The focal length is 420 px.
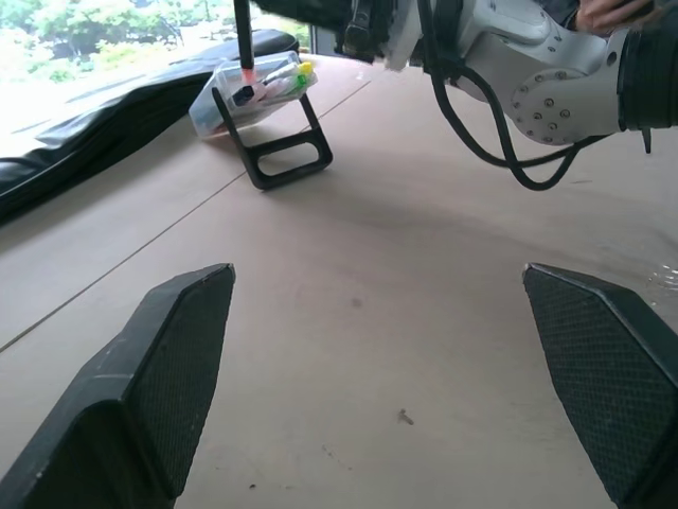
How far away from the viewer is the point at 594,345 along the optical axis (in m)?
0.075

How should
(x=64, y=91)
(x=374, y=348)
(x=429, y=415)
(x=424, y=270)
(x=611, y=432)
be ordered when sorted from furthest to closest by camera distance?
(x=64, y=91) → (x=424, y=270) → (x=374, y=348) → (x=429, y=415) → (x=611, y=432)

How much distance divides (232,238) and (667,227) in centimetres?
31.3

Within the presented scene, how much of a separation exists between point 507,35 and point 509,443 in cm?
20.9

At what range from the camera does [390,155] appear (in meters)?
0.397

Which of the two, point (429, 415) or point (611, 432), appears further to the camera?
point (429, 415)

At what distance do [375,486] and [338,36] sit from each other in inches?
9.34

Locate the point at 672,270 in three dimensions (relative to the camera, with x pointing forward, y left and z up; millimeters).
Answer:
(263, -213, -9)

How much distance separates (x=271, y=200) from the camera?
335 mm

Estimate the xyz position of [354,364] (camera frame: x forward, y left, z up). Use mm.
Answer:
(208, -8, -53)

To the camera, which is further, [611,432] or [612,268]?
[612,268]

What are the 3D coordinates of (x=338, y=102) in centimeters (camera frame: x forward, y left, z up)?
(50.3, -0.1, 18.7)

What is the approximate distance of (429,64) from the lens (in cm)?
23.6

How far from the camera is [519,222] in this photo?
0.998ft

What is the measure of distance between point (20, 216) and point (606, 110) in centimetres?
39.7

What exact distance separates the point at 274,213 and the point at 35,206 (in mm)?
181

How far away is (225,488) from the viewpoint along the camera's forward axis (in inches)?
6.31

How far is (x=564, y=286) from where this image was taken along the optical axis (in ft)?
0.279

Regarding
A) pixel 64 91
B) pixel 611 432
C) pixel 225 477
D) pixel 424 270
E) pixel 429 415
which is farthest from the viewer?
pixel 64 91

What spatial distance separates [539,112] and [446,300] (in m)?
0.129

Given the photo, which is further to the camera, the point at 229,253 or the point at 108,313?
the point at 229,253

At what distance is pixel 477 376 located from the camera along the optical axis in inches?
7.93

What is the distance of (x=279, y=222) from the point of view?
31.1 centimetres
